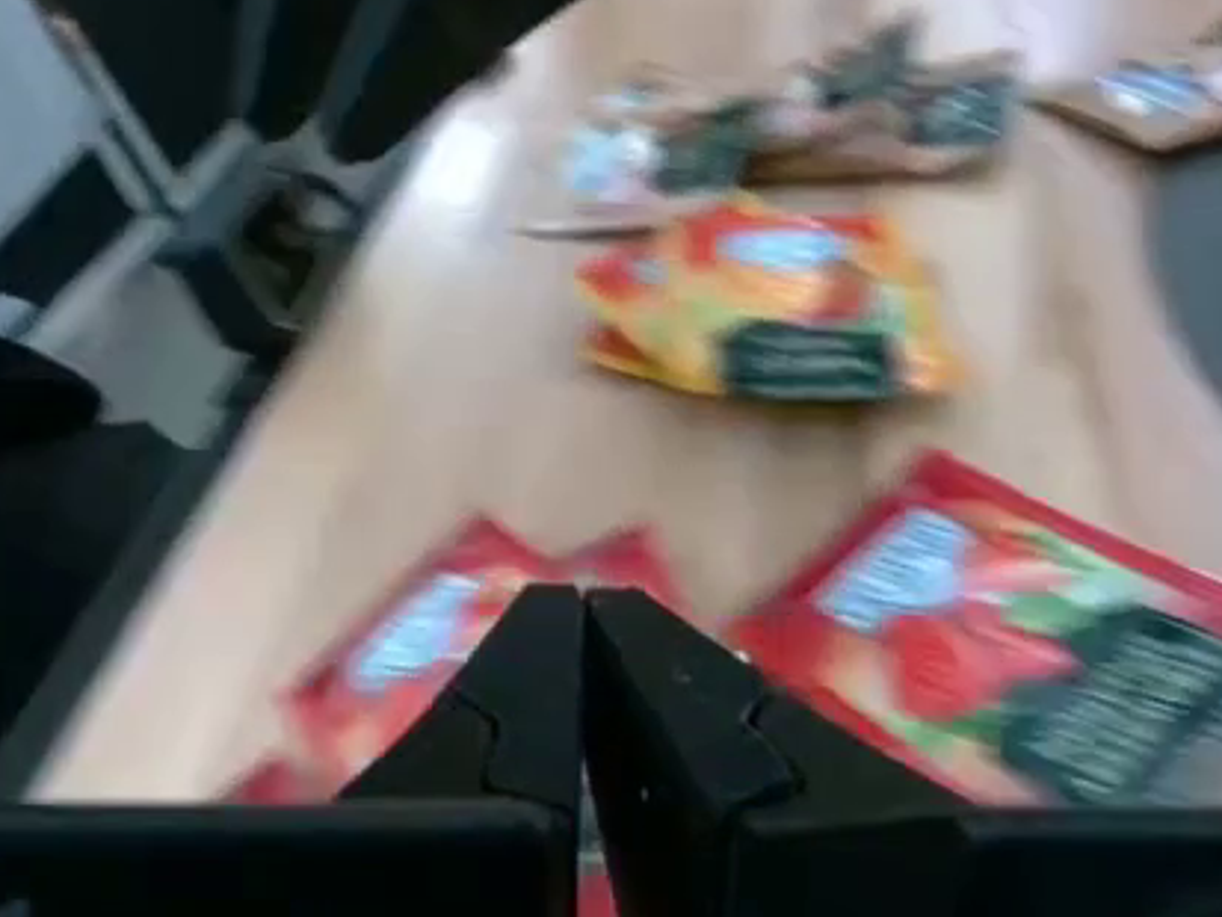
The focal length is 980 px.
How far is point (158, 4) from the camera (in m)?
2.446
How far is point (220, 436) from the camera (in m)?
0.313
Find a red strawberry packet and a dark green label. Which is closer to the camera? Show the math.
Red strawberry packet: at (1054, 670), depth ≈ 16.8 cm
Dark green label: at (791, 362), depth ≈ 23.4 cm
Depths: 16.8 < 23.4
Closer to the camera: red strawberry packet
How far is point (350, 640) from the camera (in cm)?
23.0
